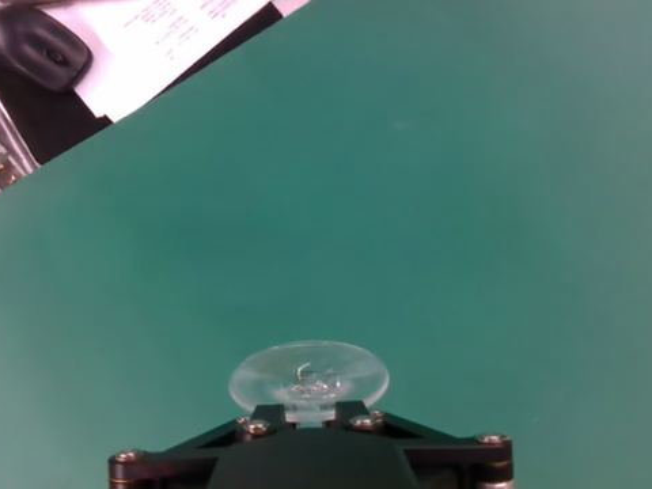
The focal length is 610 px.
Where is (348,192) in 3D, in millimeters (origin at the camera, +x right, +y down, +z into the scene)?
(20, -46, 538)

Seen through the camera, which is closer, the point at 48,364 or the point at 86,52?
the point at 48,364

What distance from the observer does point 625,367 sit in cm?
48.9

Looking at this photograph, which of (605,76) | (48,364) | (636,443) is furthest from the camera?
(605,76)

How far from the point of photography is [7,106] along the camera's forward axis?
0.567 m

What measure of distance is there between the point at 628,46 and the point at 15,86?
56.7cm

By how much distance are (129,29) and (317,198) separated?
0.822ft

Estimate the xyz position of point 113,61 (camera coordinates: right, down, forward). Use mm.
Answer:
(-200, -172, 580)

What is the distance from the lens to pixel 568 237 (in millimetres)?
520

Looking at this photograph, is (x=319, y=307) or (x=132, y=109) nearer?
(x=319, y=307)

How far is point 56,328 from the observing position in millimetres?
512

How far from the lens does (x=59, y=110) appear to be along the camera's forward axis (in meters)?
0.566

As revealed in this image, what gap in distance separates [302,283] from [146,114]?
0.707 feet

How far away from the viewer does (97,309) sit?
0.515 m

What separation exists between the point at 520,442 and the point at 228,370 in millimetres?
236

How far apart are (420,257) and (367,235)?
0.048m

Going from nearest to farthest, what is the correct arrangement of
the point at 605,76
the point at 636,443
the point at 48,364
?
the point at 636,443
the point at 48,364
the point at 605,76

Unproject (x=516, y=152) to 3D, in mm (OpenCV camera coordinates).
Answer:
(167, -80, 543)

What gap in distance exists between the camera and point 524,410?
1.579ft

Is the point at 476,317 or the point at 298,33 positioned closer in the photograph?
the point at 476,317

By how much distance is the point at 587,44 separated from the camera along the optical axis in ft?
1.872

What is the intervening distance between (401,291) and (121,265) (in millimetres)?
240

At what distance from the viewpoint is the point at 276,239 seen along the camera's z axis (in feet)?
1.731
